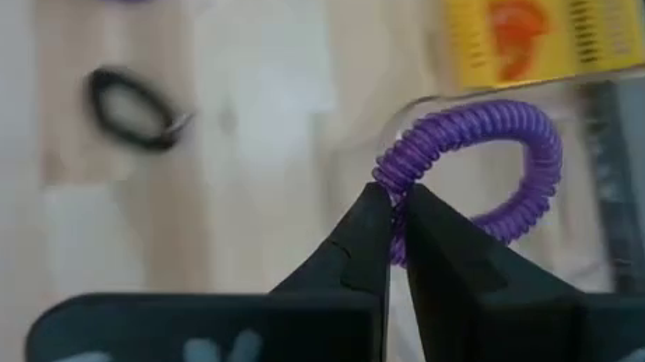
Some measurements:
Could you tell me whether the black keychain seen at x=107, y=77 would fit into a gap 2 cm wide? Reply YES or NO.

NO

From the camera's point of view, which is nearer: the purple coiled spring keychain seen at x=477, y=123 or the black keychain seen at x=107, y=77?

It looks like the purple coiled spring keychain is nearer.

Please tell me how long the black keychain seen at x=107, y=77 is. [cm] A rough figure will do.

It measures roughly 6 cm.

